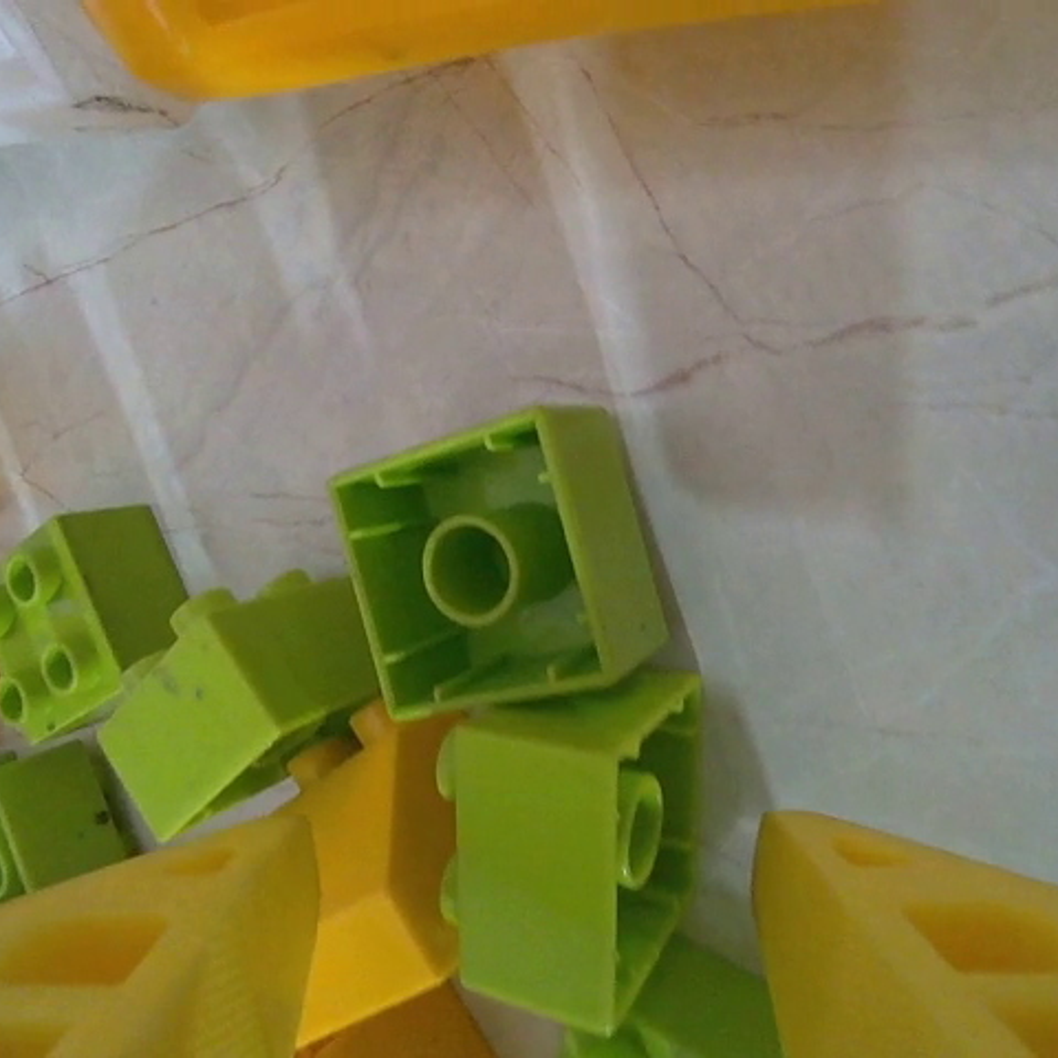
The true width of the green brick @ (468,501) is 3.6 cm.
